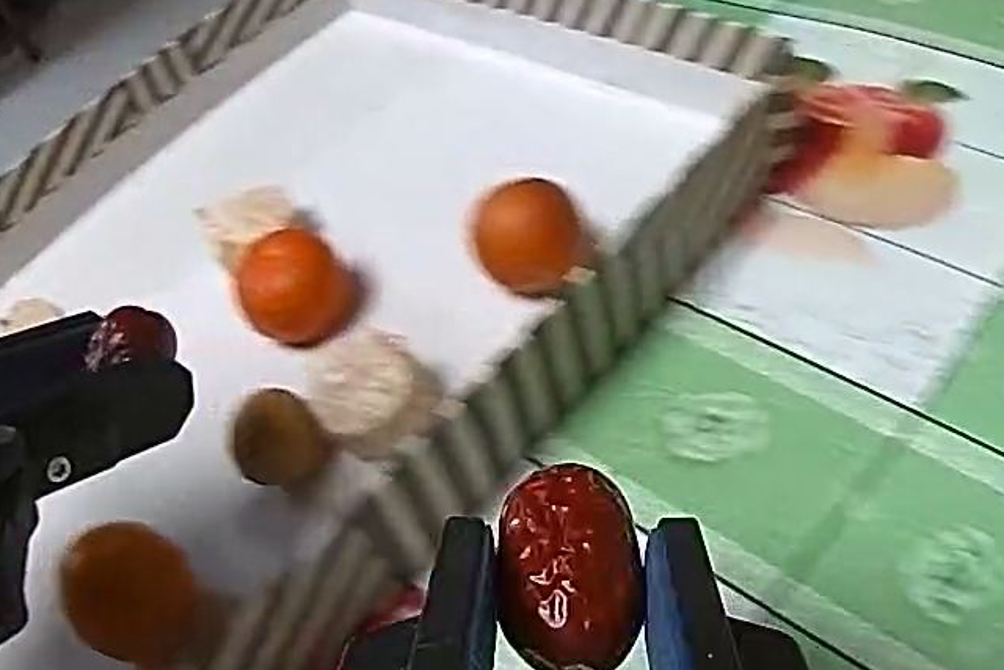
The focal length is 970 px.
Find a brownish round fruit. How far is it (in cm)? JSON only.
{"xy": [529, 234], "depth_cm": 24.7}
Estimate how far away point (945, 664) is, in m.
0.167
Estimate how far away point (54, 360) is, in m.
0.183
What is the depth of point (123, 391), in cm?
17.3
